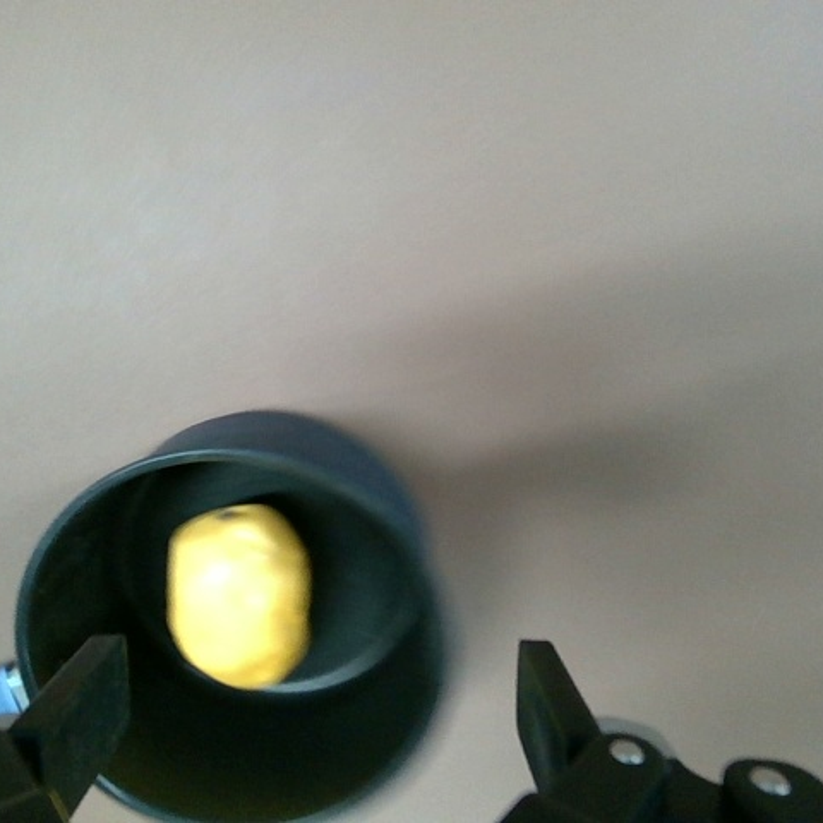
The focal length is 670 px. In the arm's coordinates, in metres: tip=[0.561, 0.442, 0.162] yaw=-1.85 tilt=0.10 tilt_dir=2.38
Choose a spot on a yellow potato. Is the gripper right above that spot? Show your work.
Yellow potato: at (237, 564)
Where the gripper would land: (362, 468)
Error right in the image ~ -0.051 m
Error up in the image ~ -0.027 m
Image right, in the arm's axes = (cos(yaw), sin(yaw)) = (cos(-1.85), sin(-1.85)) = (-0.276, -0.961)
Image up, in the arm's axes = (-sin(yaw), cos(yaw)) = (0.961, -0.276)
Move = error right * image right + error up * image up = -0.051 * (-0.276, -0.961) + (-0.027) * (0.961, -0.276) = (-0.012, 0.056) m
Goal = tip + move = (0.561, 0.442) + (-0.012, 0.056) = (0.549, 0.498) m
Distance to move = sqrt((-0.012)**2 + 0.056**2) = 0.057 m
Lined up (within 0.02 m)? 0.057 >= 0.02, so no
